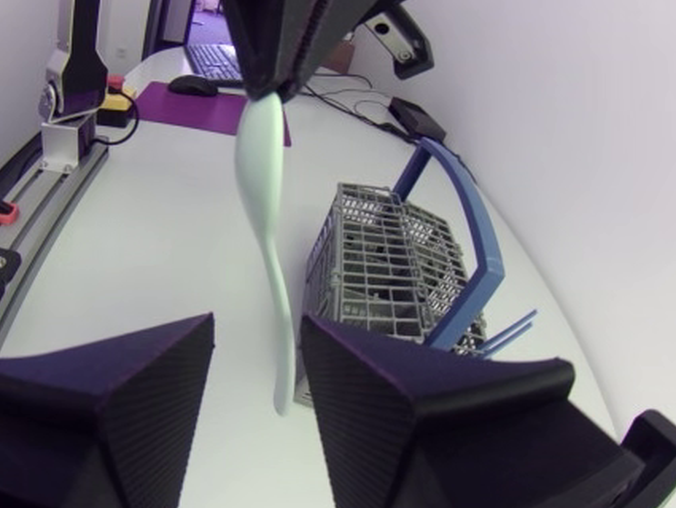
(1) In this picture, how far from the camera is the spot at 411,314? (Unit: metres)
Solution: About 0.296m
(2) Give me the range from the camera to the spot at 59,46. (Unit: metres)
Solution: About 0.274m
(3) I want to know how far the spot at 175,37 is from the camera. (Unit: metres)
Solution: About 3.683m
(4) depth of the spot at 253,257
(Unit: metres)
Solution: About 0.441m
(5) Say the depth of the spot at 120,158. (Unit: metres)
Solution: About 0.482m
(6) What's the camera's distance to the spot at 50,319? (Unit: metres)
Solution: About 0.262m
